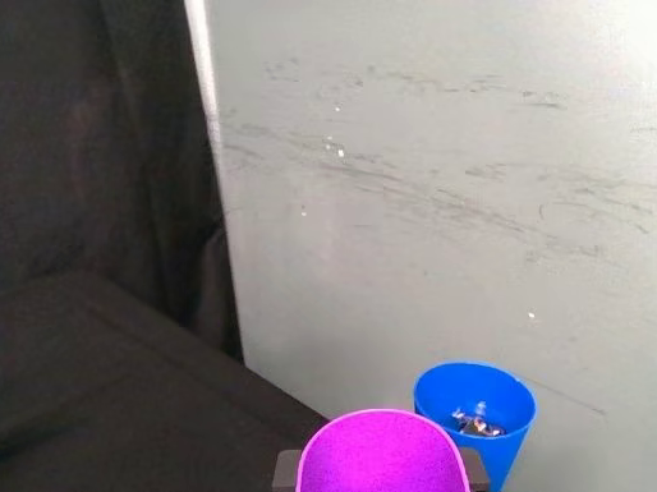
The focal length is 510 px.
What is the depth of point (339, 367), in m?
0.916
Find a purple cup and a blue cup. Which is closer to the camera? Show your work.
Purple cup: at (384, 491), depth: about 16.9 cm
Blue cup: at (483, 390), depth: about 29.6 cm
Compare the depths: 16.9 < 29.6
Closer: purple cup
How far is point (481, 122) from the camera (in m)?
0.560
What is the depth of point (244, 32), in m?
0.775
